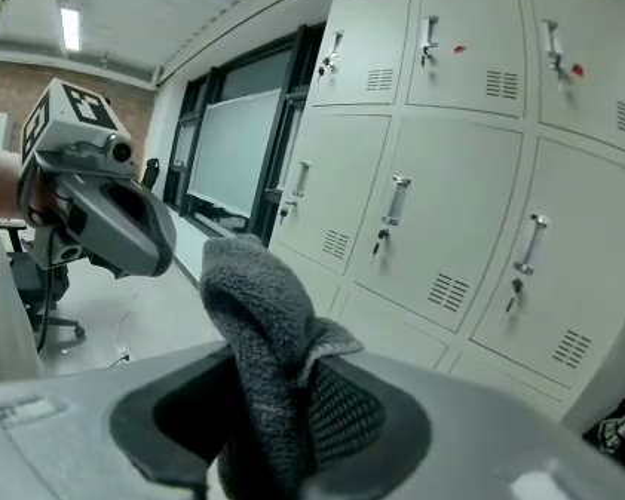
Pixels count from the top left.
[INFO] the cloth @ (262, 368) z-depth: 8.3 cm
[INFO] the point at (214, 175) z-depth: 256.1 cm
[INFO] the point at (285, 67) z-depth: 189.3 cm
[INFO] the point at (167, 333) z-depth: 132.4 cm
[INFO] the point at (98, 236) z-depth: 10.1 cm
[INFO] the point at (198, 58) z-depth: 227.2 cm
